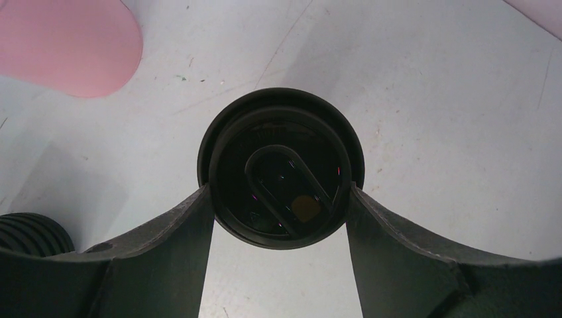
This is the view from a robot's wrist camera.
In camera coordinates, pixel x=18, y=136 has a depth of 27.2 cm.
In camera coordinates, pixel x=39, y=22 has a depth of 16.7 cm.
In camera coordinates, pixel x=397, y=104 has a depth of 29.2 cm.
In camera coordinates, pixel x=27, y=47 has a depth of 17.5 cm.
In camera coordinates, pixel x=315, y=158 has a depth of 14.2 cm.
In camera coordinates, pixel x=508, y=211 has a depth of 30.1 cm.
